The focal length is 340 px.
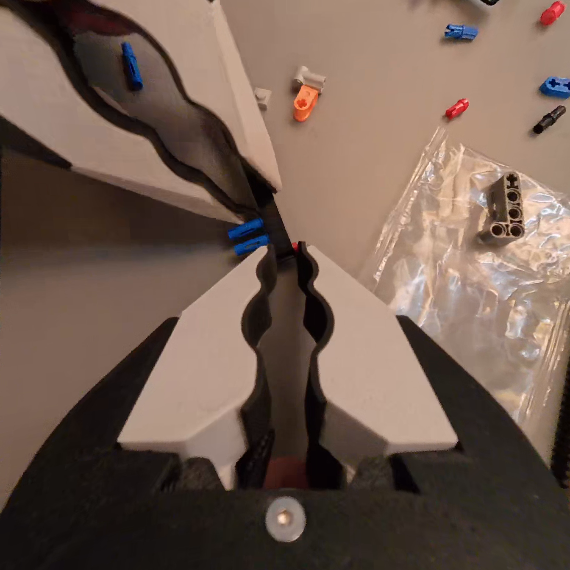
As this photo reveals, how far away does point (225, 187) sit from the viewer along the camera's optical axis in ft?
0.532

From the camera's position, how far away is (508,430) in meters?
0.066

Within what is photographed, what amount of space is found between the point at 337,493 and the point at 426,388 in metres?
0.033

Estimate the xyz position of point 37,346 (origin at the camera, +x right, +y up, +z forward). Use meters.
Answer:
(-0.107, -0.027, 0.150)

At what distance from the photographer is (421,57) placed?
173mm

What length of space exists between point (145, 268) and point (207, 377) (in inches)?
3.76

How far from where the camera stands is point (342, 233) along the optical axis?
0.157 metres

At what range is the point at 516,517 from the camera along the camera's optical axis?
53mm

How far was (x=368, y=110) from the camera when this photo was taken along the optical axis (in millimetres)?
168

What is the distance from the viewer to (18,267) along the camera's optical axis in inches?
6.15

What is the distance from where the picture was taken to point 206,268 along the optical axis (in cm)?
15.5

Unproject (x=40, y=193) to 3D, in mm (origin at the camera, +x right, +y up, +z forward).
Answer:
(-115, 43, 163)

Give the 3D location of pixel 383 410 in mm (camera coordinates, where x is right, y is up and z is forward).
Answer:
(20, -25, 69)

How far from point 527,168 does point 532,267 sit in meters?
0.049

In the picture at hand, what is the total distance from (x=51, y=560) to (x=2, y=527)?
0.013 metres

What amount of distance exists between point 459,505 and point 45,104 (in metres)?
0.137

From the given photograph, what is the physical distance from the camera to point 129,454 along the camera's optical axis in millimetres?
62
